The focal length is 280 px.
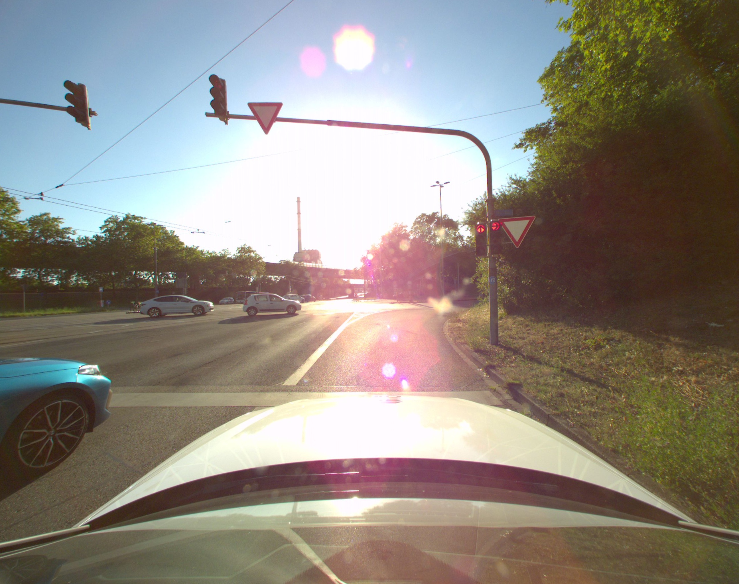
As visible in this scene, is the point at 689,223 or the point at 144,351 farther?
the point at 144,351

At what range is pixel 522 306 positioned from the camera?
10.7 m

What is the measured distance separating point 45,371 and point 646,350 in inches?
304

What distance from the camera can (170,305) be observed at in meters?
20.5

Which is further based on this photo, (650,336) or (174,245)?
(174,245)

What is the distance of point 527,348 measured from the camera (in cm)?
634

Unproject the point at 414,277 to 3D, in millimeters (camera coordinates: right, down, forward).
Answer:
(10966, -3536, 76254)

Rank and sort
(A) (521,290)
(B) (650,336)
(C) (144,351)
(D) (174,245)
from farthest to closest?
(D) (174,245), (A) (521,290), (C) (144,351), (B) (650,336)

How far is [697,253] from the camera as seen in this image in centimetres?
622

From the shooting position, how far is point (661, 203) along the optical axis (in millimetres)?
6551

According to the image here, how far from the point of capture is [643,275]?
20.2ft

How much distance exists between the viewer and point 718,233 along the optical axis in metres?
6.00

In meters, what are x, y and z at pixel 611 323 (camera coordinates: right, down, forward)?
(5.21, 0.71, 6.07)

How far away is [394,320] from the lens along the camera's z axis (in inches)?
564

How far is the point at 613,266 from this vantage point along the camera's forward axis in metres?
6.49

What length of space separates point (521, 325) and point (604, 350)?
10.9 ft

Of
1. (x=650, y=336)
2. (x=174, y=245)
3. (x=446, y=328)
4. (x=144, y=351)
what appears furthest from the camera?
(x=174, y=245)

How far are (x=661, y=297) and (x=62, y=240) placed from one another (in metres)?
79.9

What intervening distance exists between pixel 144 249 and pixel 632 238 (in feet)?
233

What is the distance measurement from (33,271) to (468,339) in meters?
74.1

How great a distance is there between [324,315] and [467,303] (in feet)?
54.6

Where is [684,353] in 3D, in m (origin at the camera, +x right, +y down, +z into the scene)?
(4.61, 0.93, 4.11)

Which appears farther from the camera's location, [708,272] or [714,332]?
[708,272]
